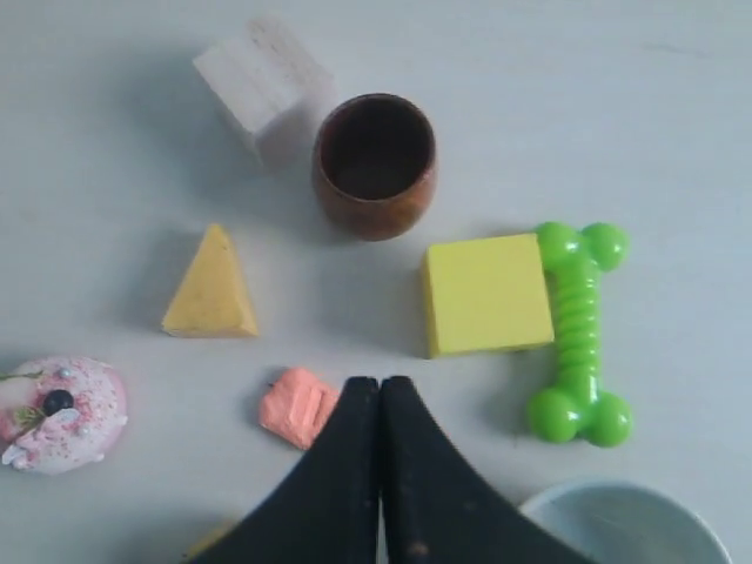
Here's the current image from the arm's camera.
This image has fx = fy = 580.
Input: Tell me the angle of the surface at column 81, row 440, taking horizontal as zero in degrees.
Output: 62°
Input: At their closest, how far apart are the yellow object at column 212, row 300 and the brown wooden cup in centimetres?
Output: 6 centimetres
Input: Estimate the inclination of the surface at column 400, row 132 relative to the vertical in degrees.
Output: 13°
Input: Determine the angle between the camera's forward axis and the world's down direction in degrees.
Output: 10°
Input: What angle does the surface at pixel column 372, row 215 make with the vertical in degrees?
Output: 7°
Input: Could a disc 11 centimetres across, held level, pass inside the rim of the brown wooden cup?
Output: no
